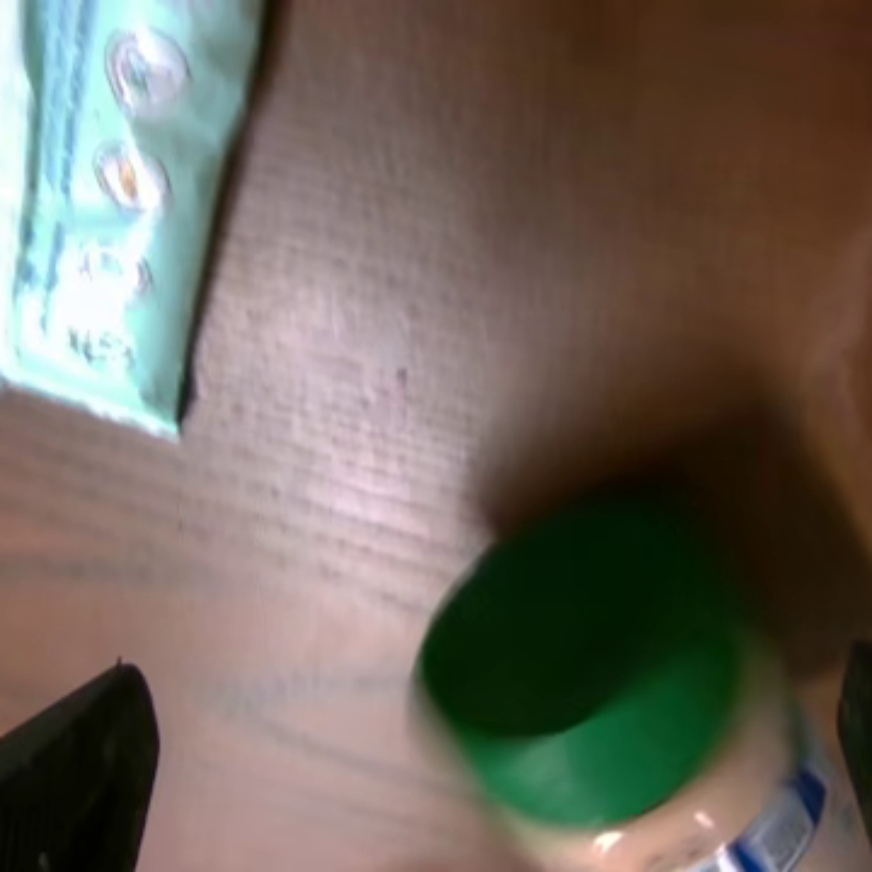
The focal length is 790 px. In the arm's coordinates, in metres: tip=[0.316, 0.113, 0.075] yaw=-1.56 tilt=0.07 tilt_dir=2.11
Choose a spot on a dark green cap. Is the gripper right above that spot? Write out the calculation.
Dark green cap: at (580, 664)
Going straight down, the gripper lands at: (507, 413)
Offset right in the image ≈ 0.015 m
Offset up in the image ≈ -0.020 m
Image right, in the arm's axes = (cos(yaw), sin(yaw)) = (cos(-1.56), sin(-1.56)) = (0.011, -1.000)
Image up, in the arm's axes = (-sin(yaw), cos(yaw)) = (1.000, 0.011)
Move = offset right × image right + offset up × image up = 0.015 × (0.011, -1.000) + (-0.020) × (1.000, 0.011) = (-0.020, -0.015) m
Goal = tip + move = (0.316, 0.113) + (-0.020, -0.015) = (0.296, 0.098) m
Length of the move = √((-0.020)² + (-0.015)²) = 0.025 m
Lined up (within 0.02 m)? 0.025 ≥ 0.02, so no
